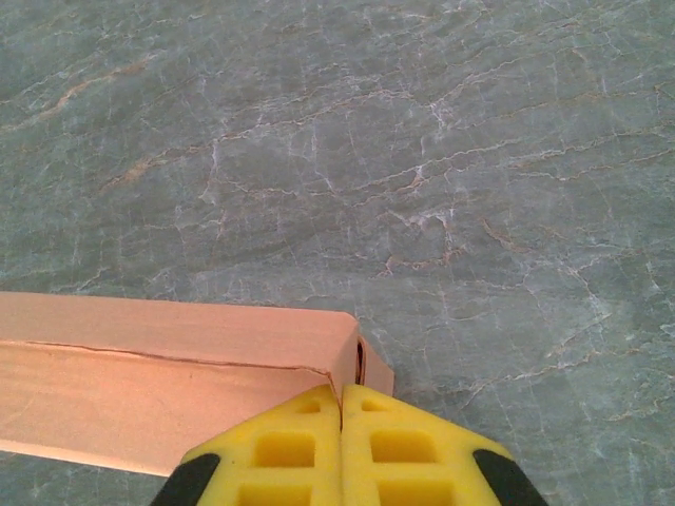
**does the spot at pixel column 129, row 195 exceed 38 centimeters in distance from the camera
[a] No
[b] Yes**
[a] No

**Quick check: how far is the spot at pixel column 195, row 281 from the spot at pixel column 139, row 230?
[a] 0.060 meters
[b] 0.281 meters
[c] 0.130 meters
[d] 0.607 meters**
[a] 0.060 meters

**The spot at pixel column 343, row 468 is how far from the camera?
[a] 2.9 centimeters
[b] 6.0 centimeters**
[b] 6.0 centimeters

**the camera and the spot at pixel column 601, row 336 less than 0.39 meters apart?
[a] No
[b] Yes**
[b] Yes

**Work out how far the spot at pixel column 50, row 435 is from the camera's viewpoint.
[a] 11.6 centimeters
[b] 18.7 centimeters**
[a] 11.6 centimeters

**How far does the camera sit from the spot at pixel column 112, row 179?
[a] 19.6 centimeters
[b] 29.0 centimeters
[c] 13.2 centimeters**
[b] 29.0 centimeters

